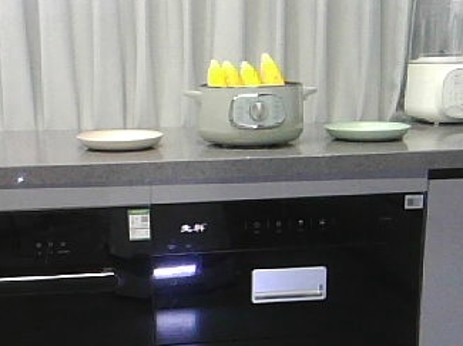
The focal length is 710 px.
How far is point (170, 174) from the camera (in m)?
1.418
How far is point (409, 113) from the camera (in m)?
2.004
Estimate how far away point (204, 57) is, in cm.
200.5
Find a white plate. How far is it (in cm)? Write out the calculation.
Position in the image: (110, 138)
Edge pixels: (79, 140), (158, 140)
Apparent span = 158 - 79 = 79 px
Actual span ~ 17.5 cm
Distance = focal length * actual span / apparent span = 710 * 17.5 / 79 = 157.3 cm
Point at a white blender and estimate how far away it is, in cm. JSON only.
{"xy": [449, 70], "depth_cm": 186.3}
